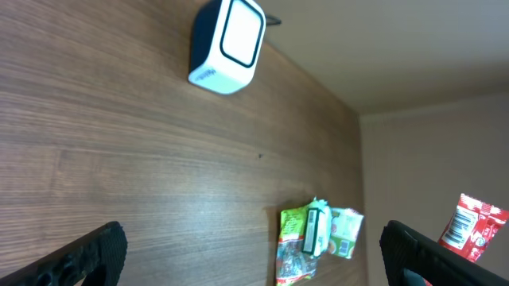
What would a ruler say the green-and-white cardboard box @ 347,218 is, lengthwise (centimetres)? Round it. 11 cm
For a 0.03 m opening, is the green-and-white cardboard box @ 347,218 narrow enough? no
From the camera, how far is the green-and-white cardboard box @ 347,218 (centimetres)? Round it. 62 cm
